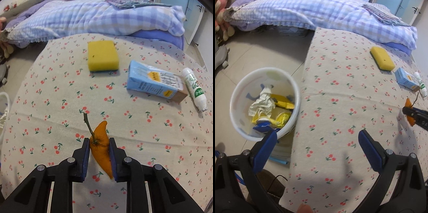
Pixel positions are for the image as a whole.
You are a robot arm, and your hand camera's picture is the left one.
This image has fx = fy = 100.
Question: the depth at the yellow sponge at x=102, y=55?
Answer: 18.0 centimetres

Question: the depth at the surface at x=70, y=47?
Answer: 24.7 centimetres

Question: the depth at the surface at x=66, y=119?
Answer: 15.8 centimetres

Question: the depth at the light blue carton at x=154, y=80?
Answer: 15.3 centimetres

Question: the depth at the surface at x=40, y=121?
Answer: 15.6 centimetres

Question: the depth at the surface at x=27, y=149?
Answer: 13.3 centimetres

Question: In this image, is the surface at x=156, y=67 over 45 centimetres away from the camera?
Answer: nope

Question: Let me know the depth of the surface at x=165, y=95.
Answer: 16.3 centimetres

